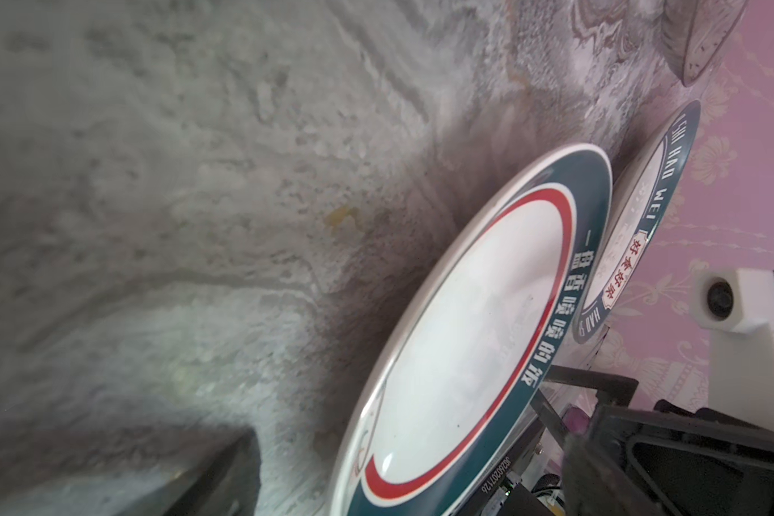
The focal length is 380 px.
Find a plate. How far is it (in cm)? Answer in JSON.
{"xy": [654, 186], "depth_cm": 32.5}
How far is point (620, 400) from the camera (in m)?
0.242
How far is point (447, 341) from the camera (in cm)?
15.0
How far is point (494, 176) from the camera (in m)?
0.133
